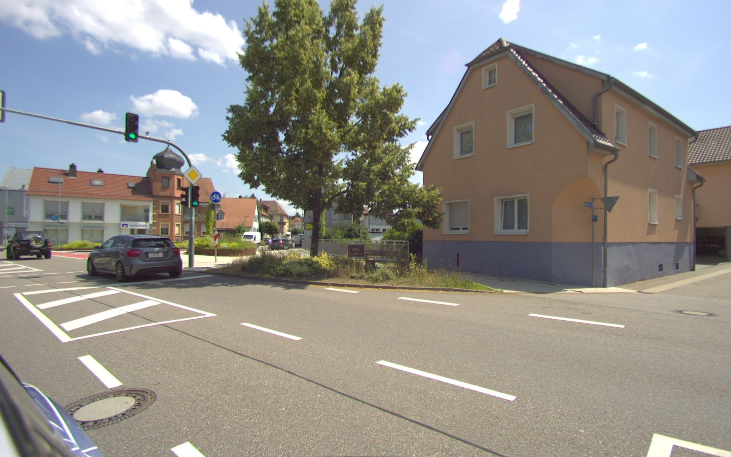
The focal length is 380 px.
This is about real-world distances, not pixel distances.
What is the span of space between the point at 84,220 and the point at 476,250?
1876 inches

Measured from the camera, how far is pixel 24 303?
26.3ft

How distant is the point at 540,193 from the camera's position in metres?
13.7

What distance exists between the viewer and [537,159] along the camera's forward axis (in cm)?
1384

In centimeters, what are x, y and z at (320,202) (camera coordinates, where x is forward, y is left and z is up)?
(1543, 158, 96)

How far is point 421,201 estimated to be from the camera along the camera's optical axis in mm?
13525

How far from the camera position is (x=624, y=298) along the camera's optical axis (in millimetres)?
10209

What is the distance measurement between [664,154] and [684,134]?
3262mm

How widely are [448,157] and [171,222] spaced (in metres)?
44.2

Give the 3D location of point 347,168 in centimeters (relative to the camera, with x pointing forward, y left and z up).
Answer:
(1396, 48, 211)

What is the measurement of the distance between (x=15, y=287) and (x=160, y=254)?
12.7 feet

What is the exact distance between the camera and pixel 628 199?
1448 cm

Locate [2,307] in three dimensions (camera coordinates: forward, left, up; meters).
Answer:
(7.67, 7.23, -1.59)

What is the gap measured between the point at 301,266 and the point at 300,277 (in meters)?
0.52

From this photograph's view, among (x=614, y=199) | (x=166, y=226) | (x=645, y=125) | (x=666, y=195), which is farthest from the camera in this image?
(x=166, y=226)

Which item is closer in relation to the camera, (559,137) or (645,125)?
(559,137)

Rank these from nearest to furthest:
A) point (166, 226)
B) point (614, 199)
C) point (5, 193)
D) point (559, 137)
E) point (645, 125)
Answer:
1. point (614, 199)
2. point (559, 137)
3. point (645, 125)
4. point (166, 226)
5. point (5, 193)

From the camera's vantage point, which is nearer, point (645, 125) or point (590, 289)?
point (590, 289)

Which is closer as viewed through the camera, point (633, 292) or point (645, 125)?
point (633, 292)

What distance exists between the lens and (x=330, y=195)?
17665 mm

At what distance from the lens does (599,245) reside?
13.1m

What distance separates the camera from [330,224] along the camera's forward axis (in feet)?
197

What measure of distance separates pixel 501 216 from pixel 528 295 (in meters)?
5.49
